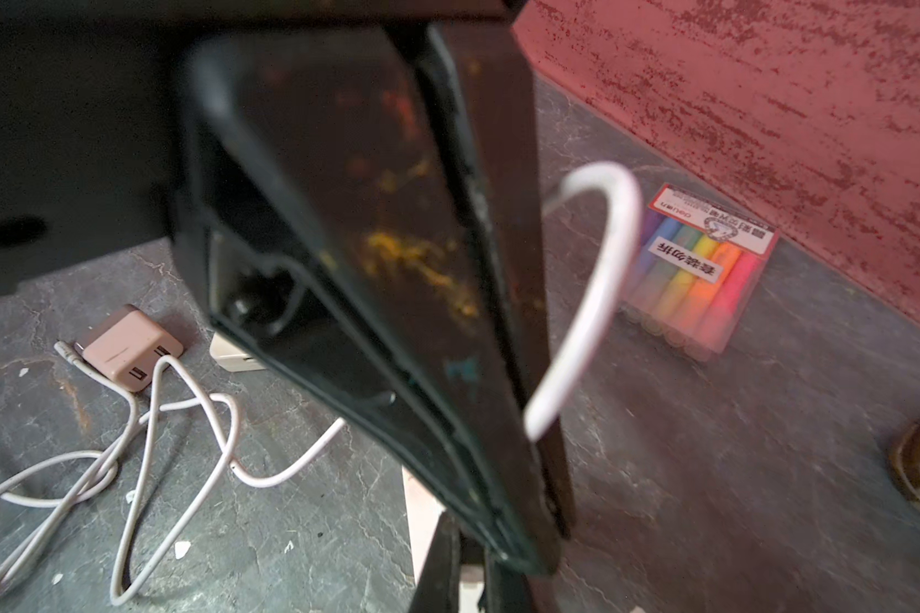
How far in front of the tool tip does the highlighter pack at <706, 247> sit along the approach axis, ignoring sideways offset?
It's 220 mm.
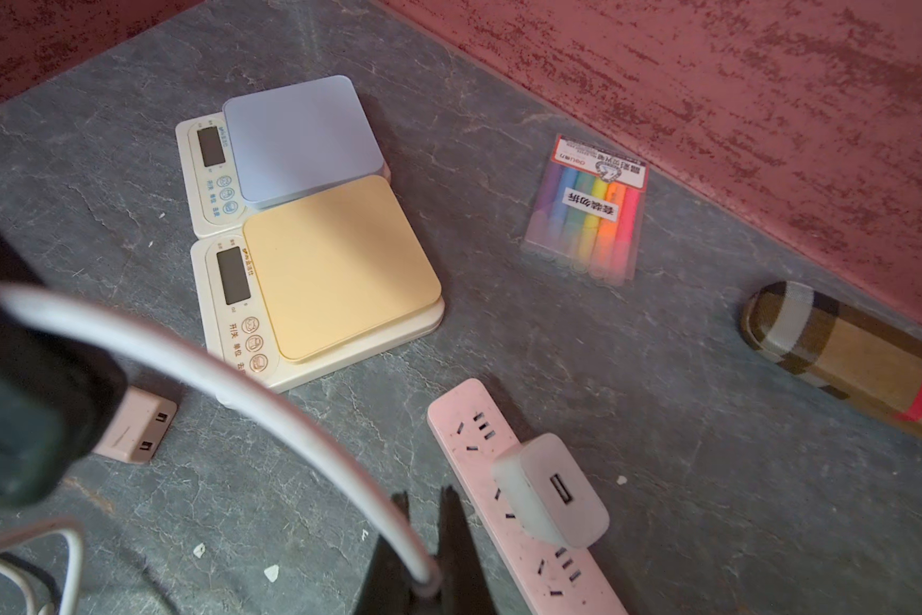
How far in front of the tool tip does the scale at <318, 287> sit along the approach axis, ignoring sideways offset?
It's 182 mm.
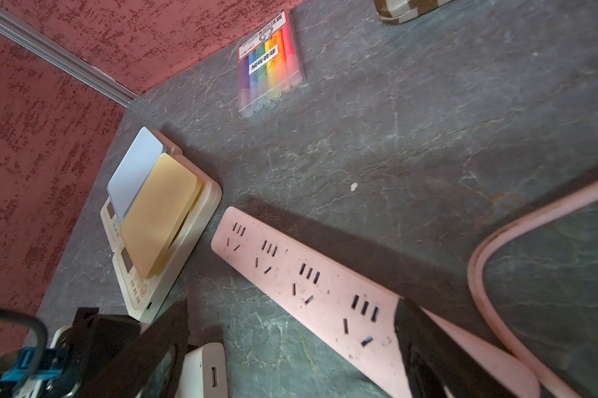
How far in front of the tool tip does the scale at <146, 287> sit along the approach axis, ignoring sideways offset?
It's 140 mm.
